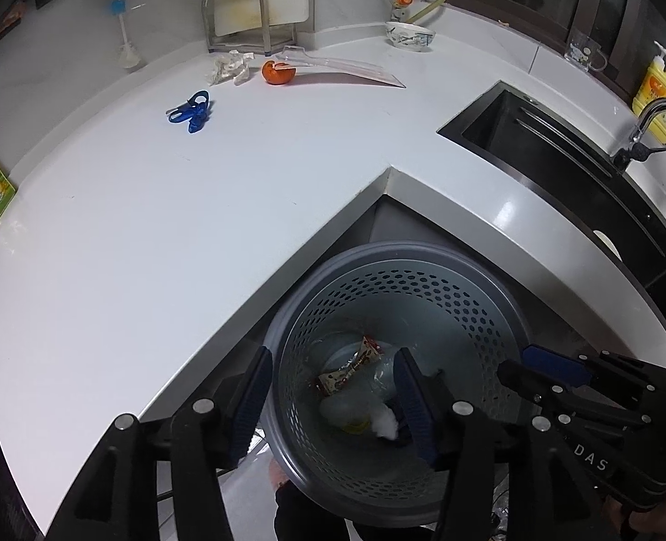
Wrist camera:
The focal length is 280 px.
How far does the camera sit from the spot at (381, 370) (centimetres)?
It's 43.8 centimetres away.

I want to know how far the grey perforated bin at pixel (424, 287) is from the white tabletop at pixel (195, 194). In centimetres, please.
roughly 26.0 centimetres

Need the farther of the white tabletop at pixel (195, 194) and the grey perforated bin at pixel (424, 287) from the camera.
The more distant is the grey perforated bin.

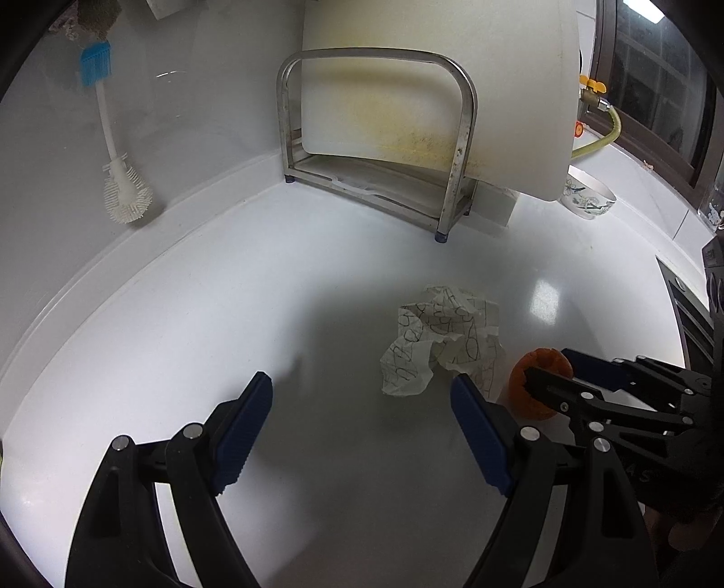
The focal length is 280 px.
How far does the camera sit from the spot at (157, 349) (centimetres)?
It's 16.4 centimetres away.

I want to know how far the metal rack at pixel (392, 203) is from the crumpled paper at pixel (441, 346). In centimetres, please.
roughly 17.5 centimetres

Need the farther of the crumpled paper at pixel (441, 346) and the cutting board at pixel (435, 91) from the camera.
The more distant is the cutting board.

